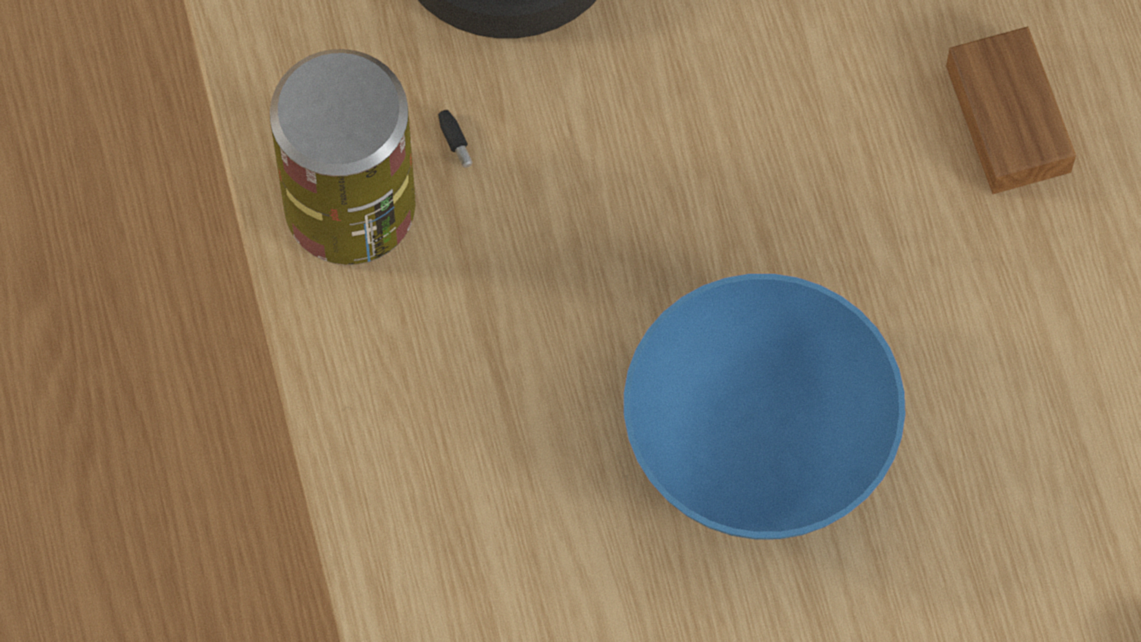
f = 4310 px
By my estimate, the bowl located at column 764, row 406 is 7 ft from the camera.
The distance from the camera to the plug located at column 454, row 137 is 7 ft.
The real-world distance between the surface at column 434, row 521 and the surface at column 218, row 171 is approximately 4 ft.
The direct distance between the block located at column 1011, row 110 and the plug located at column 454, row 137 works out to 1 ft.
Ranking the surface at column 280, row 160 and the surface at column 25, row 90 by depth, the farther comes out as the surface at column 25, row 90.
The vector from the surface at column 658, row 562 to the surface at column 280, row 160 has a length of 1 ft.
